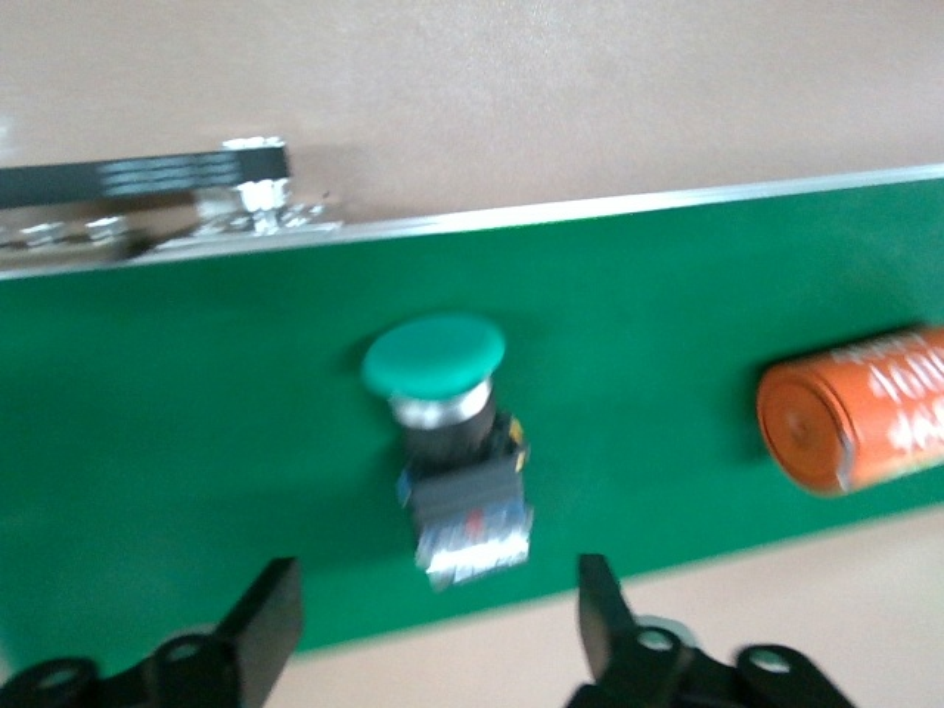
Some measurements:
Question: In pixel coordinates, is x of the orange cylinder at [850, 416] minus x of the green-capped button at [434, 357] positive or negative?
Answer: Positive

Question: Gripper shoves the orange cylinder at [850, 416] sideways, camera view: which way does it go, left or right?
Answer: Right

